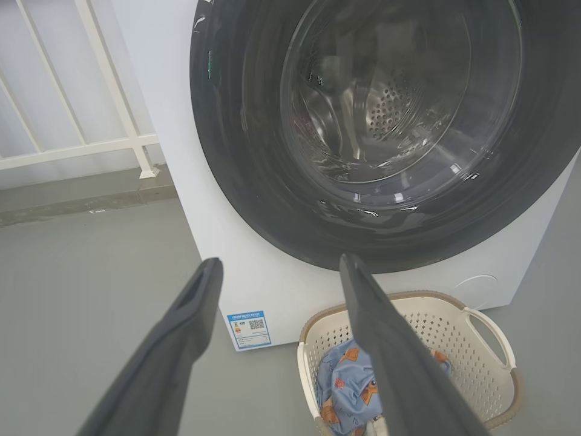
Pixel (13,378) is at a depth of 582 mm.
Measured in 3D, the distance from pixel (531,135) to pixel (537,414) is 433 mm.
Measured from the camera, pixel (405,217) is 444 mm away.
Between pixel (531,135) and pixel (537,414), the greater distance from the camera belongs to pixel (537,414).
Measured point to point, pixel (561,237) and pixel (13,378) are 1343 mm apart.
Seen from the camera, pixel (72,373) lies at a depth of 594 mm.
